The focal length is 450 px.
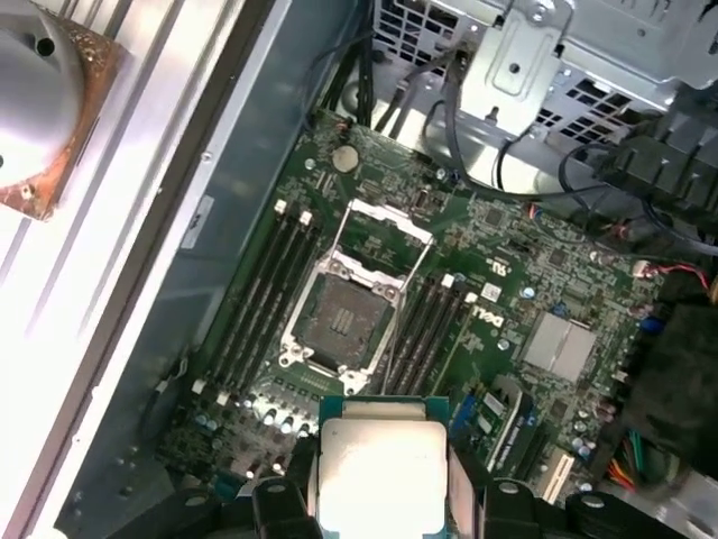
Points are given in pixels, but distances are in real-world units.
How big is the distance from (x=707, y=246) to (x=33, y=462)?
0.372 meters

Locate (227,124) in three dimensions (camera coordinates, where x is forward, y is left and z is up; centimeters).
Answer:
(19.4, 5.7, 6.7)

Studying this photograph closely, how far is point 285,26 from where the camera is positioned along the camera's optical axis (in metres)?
0.207

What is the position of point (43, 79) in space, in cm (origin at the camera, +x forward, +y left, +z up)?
(31.9, 22.9, 14.3)

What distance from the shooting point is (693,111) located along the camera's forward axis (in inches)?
10.42

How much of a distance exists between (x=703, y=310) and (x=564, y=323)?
87mm

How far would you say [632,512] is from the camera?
0.100 meters

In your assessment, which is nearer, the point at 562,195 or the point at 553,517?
the point at 553,517

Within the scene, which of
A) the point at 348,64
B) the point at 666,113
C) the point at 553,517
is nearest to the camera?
the point at 553,517

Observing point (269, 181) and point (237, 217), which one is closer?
point (237, 217)

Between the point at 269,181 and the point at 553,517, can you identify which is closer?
the point at 553,517

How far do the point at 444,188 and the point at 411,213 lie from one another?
0.033 m

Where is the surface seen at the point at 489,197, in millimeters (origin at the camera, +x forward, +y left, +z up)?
(345, -103, 61)

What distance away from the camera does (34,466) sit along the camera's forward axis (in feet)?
0.636

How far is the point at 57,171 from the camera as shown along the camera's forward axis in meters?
0.355

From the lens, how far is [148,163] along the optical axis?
14.29 inches

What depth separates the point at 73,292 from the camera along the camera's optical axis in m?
0.364

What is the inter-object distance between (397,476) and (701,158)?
0.889 feet

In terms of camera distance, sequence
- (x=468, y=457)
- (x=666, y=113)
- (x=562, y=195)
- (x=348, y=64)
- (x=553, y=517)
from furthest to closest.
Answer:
(x=348, y=64), (x=562, y=195), (x=666, y=113), (x=468, y=457), (x=553, y=517)

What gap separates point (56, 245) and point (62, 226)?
0.054ft

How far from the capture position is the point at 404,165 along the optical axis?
345 mm

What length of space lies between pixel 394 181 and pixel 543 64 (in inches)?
5.05

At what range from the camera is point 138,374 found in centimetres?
25.1
